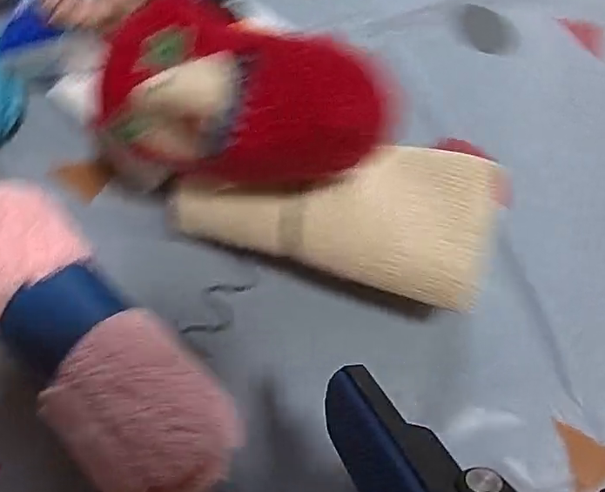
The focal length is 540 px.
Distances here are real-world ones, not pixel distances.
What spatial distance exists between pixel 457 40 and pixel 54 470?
0.248 metres

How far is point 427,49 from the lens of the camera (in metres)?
0.232

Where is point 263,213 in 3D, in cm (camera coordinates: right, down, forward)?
(-1.2, -1.0, 17.1)

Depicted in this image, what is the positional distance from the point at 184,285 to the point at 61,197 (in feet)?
0.228

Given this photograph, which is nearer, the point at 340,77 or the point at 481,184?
the point at 340,77

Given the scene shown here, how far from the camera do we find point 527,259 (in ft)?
0.629

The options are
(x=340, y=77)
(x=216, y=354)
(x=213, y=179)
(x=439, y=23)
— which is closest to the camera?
(x=340, y=77)

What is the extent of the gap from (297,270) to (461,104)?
0.104m

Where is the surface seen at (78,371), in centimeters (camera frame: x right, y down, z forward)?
(-6.1, 3.6, 13.8)

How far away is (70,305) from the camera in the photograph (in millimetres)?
151

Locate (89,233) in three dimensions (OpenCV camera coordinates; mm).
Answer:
(-84, -5, 200)

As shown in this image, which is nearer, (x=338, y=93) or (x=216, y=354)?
(x=338, y=93)

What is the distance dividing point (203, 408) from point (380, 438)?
0.203 ft

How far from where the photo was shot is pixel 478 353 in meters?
0.178

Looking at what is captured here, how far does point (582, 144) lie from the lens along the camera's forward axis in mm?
212

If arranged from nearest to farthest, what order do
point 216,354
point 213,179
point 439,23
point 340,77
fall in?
point 340,77 < point 213,179 < point 216,354 < point 439,23

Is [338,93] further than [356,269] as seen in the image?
No

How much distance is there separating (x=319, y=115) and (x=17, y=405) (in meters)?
0.147

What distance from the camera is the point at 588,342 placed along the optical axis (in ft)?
0.582

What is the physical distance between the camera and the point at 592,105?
0.220 meters

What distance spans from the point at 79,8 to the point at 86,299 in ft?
0.425

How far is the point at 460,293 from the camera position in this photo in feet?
0.511

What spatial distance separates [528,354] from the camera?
0.580 feet
